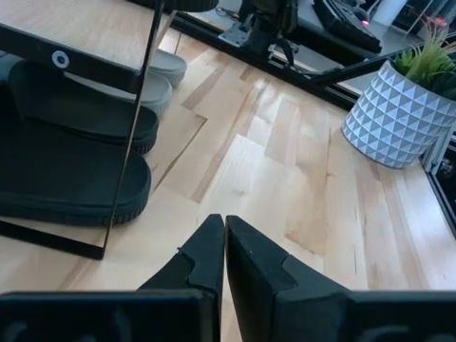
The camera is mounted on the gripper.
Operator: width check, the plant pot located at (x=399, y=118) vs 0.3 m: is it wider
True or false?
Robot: false
